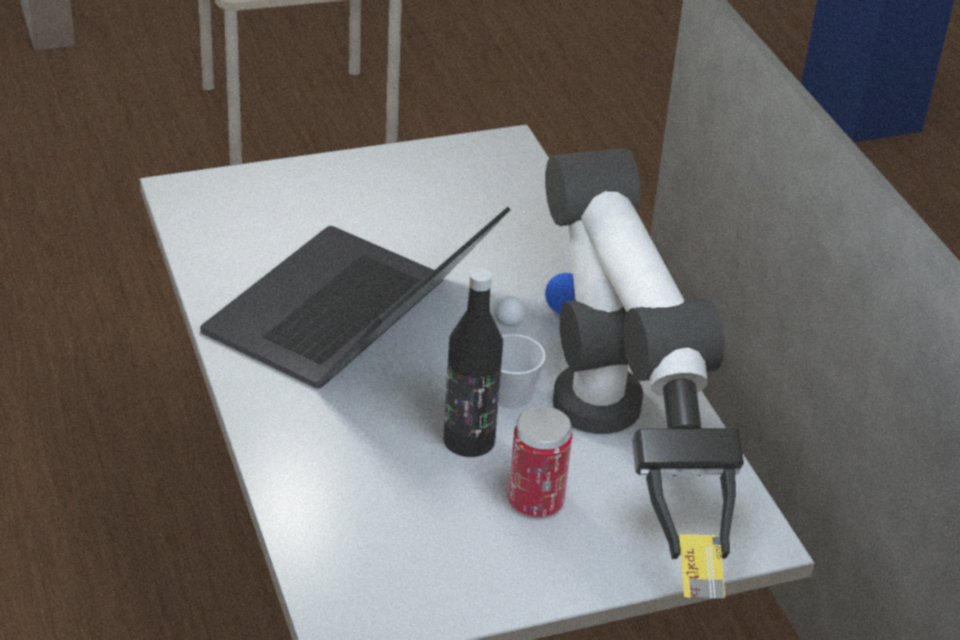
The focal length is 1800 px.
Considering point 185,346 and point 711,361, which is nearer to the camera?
point 711,361

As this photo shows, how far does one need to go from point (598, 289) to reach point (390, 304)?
41.5cm

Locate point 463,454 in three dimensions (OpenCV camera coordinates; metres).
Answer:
(-0.024, 0.193, 2.583)

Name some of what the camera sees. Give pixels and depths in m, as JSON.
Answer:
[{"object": "cup", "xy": [519, 370], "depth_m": 2.709}, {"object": "jar", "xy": [540, 461], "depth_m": 2.426}]

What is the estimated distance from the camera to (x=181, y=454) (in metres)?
3.503

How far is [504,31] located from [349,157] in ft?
5.867

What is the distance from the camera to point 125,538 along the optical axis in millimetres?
3319

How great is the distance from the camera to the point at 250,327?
2770 millimetres

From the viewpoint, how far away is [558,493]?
97.50 inches

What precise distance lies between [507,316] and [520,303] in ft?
0.096

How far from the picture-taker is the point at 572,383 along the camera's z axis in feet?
8.768

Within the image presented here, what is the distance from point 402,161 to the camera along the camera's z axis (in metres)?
3.174

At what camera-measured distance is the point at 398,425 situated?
8.632 feet

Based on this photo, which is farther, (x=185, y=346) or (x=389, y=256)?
(x=185, y=346)

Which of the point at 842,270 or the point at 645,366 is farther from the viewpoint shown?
the point at 842,270

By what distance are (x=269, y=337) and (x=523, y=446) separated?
52.1cm

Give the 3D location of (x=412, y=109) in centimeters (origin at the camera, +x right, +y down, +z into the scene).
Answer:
(-17.0, -53.0, 453.3)

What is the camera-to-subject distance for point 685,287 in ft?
11.322
